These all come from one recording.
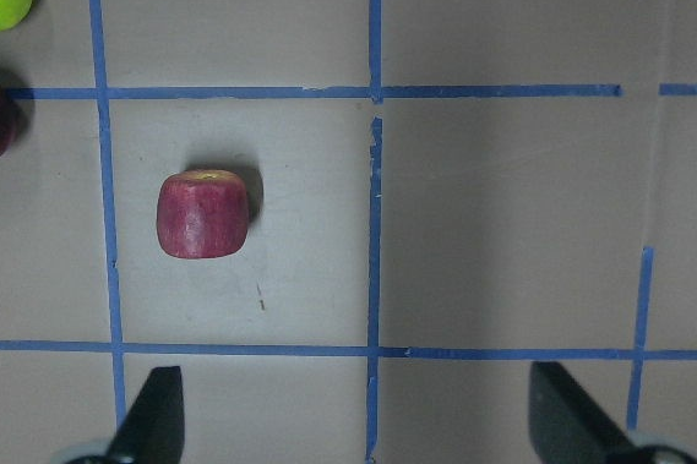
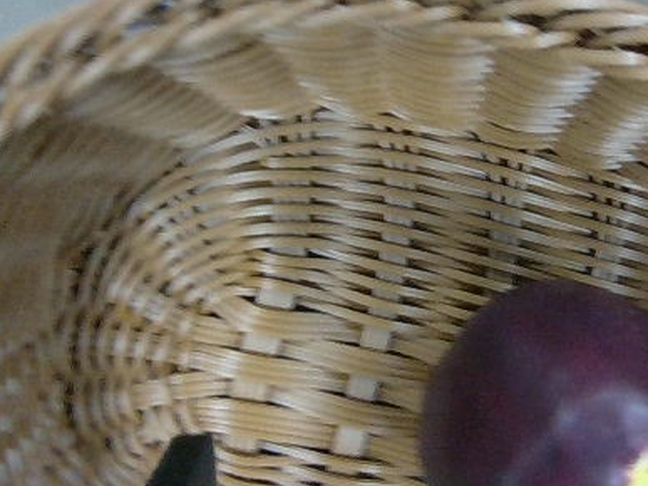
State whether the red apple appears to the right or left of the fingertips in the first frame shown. left
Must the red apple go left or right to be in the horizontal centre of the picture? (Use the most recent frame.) left
